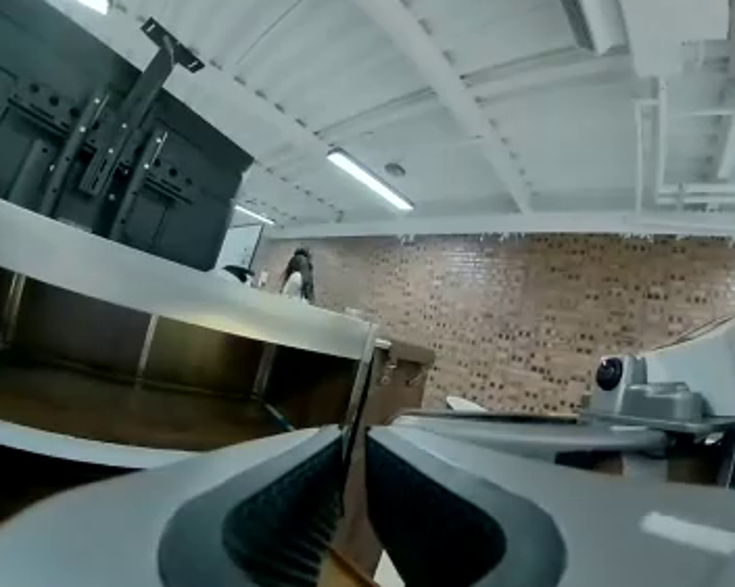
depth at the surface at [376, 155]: 3428mm.
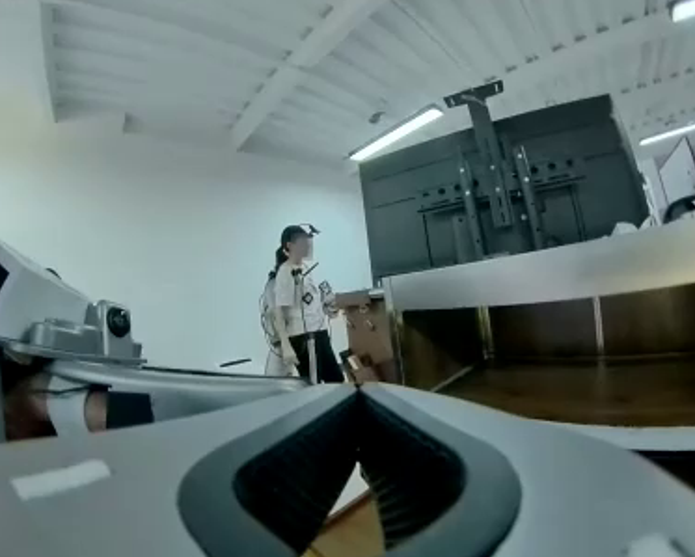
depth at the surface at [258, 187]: 2973mm.
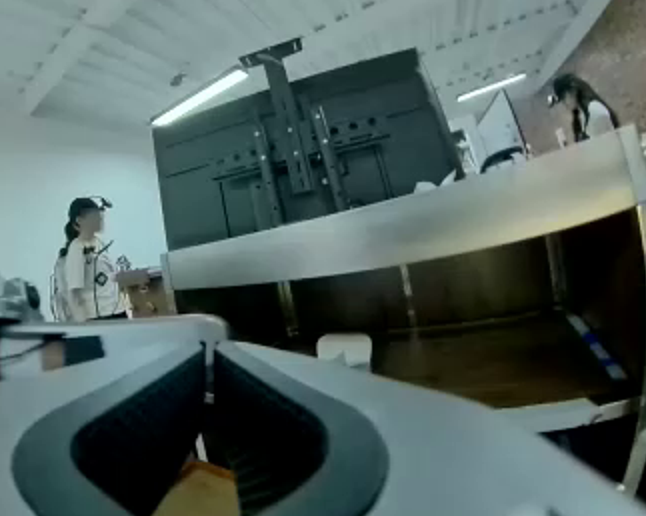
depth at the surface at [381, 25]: 2687mm.
